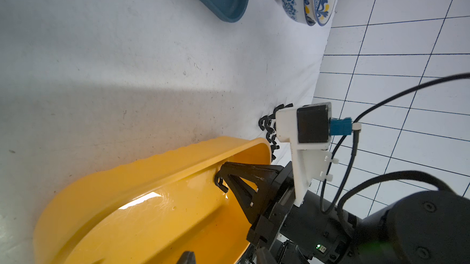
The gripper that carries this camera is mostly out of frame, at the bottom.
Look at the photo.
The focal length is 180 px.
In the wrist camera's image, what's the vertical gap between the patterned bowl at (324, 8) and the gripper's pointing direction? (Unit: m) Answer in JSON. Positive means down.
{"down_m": -0.145}
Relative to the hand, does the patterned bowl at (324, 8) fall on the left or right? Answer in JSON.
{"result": "right"}
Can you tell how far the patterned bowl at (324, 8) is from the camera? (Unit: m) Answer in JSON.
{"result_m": 0.254}
